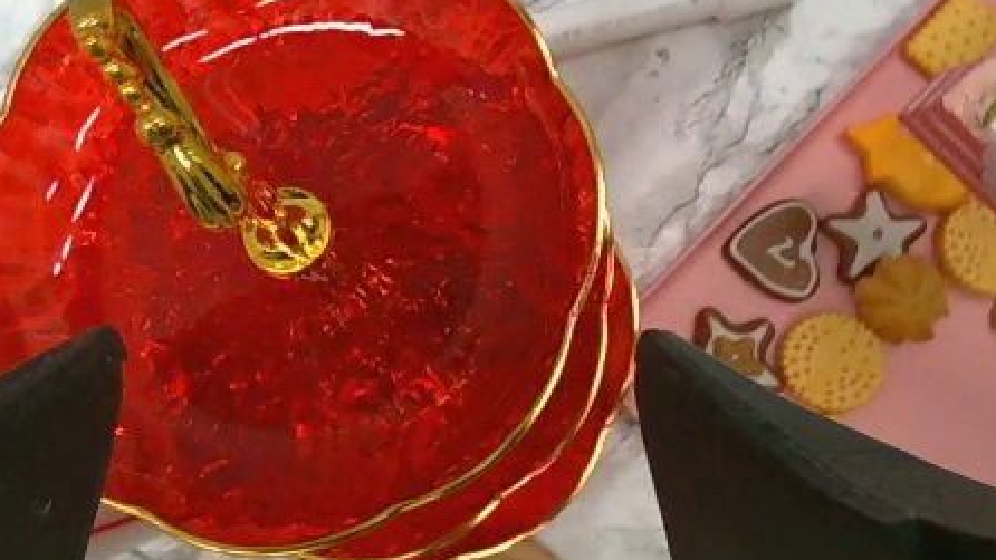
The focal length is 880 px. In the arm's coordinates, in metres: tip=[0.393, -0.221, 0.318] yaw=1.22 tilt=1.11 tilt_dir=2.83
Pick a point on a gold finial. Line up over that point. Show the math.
Gold finial: pixel (282, 221)
Where the gripper would land: (414, 382)
Gap right in the picture ≈ -0.034 m
Gap up in the picture ≈ 0.041 m
Picture right, in the arm's axes = (cos(yaw), sin(yaw)) = (cos(1.22), sin(1.22)) = (0.344, 0.939)
Picture up, in the arm's axes = (-sin(yaw), cos(yaw)) = (-0.939, 0.344)
Move = gap right · picture right + gap up · picture up = -0.034 · (0.344, 0.939) + 0.041 · (-0.939, 0.344) = (-0.050, -0.018) m
New position = tip + move = (0.393, -0.221) + (-0.050, -0.018) = (0.343, -0.239) m
Distance to move = √((-0.050)² + (-0.018)²) = 0.053 m
Lined up already (within 0.02 m)? 0.053 ≥ 0.02, so no
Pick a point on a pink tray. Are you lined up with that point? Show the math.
Pink tray: pixel (968, 404)
Where the gripper would land: (414, 382)
Gap right in the picture ≈ 0.247 m
Gap up in the picture ≈ 0.003 m
Picture right, in the arm's axes = (cos(yaw), sin(yaw)) = (cos(1.22), sin(1.22)) = (0.344, 0.939)
Picture up, in the arm's axes = (-sin(yaw), cos(yaw)) = (-0.939, 0.344)
Move = gap right · picture right + gap up · picture up = 0.247 · (0.344, 0.939) + 0.003 · (-0.939, 0.344) = (0.082, 0.233) m
New position = tip + move = (0.393, -0.221) + (0.082, 0.233) = (0.475, 0.012) m
Distance to move = √(0.082² + 0.233²) = 0.247 m
Lined up (within 0.02 m)? 0.247 ≥ 0.02, so no
